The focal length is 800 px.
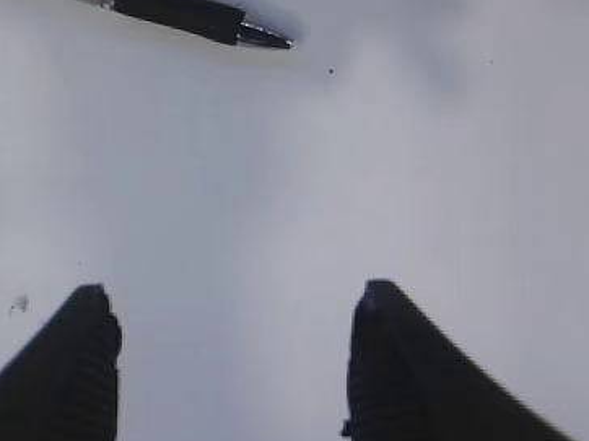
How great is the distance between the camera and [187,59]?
0.242 metres

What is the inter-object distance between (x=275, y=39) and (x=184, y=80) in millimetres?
32

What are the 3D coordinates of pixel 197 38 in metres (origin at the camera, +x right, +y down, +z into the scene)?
(-0.030, -0.056, 0.241)

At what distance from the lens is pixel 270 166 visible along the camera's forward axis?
251 mm

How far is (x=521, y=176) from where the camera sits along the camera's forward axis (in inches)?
9.80

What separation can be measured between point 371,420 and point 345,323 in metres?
0.156

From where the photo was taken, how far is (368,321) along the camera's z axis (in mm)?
109

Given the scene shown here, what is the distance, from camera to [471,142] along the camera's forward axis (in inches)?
9.71

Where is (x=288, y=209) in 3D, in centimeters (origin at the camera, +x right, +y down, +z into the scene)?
(-0.2, -0.4, 25.4)

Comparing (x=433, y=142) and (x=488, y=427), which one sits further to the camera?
(x=433, y=142)

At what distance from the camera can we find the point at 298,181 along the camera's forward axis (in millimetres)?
252

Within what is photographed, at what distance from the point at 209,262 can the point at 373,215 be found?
0.180 feet

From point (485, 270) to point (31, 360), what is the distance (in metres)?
0.188

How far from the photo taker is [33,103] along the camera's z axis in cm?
24.8

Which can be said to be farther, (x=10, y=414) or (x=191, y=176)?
(x=191, y=176)

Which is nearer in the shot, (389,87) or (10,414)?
(10,414)

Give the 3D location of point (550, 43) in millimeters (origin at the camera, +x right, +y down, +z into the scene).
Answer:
(75, -52, 238)

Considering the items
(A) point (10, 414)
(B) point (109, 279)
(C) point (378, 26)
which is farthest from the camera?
(B) point (109, 279)

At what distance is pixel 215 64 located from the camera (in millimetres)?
243

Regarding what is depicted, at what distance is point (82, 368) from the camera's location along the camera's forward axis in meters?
0.094

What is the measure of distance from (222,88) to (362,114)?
4.4 centimetres

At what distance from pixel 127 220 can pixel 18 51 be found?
0.064m

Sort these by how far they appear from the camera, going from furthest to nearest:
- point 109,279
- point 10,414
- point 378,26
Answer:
point 109,279
point 378,26
point 10,414
